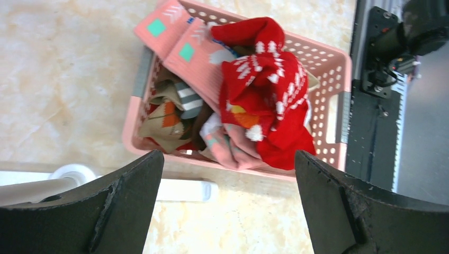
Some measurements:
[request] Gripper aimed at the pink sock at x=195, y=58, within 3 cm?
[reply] nope
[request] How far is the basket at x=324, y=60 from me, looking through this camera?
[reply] ~37.8 cm
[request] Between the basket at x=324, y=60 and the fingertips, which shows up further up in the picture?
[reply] the basket at x=324, y=60
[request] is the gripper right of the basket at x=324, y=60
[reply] nope
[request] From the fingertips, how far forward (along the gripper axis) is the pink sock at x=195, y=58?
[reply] ~15.9 cm
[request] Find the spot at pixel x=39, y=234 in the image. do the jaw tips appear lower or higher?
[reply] higher
